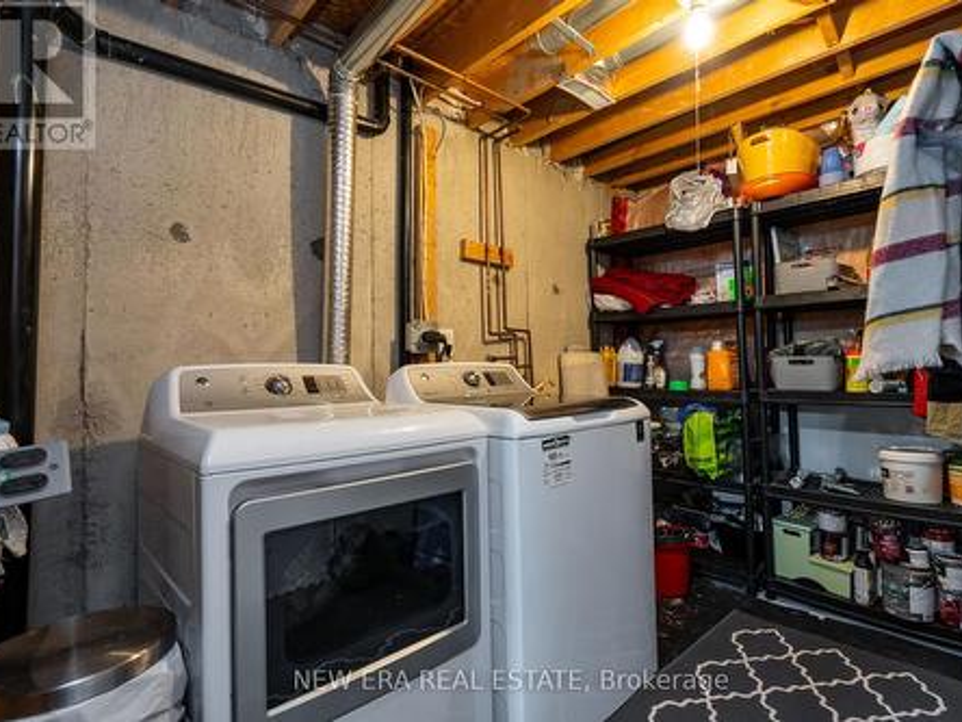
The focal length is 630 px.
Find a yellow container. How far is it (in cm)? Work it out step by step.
Position in the image: (778, 163)
Opposite edges: (742, 172), (817, 155)
Size in pixels = √((817 − 742)² + (172 − 155)²) = 77 px
Real size ≈ 33.4 cm
Distance = focal length × real size / size in pixels = 630 × 33.4 / 77 = 273.3 cm
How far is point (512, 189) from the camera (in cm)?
304.2
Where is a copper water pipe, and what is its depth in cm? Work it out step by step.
Position in the image: (462, 79)
Opposite edges: (395, 46), (529, 113)
Size in pixels = √((529 − 395)² + (113 − 46)²) = 150 px
Real size ≈ 54.7 cm
Distance = focal length × real size / size in pixels = 630 × 54.7 / 150 = 229.7 cm
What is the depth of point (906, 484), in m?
2.467
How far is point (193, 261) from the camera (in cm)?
202.2
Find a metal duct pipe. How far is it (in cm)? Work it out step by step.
Position in the image: (339, 215)
Opposite edges: (334, 363), (343, 66)
Size in pixels = √((343 − 334)² + (363 − 66)²) = 297 px
Real size ≈ 101.5 cm
Distance = focal length × real size / size in pixels = 630 × 101.5 / 297 = 215.3 cm
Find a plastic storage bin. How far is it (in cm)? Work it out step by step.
Position in the image: (807, 371)
Opposite edges: (772, 371), (841, 374)
Size in pixels = √((841 − 772)² + (374 − 371)²) = 69 px
Real size ≈ 29.5 cm
Distance = focal length × real size / size in pixels = 630 × 29.5 / 69 = 269.3 cm
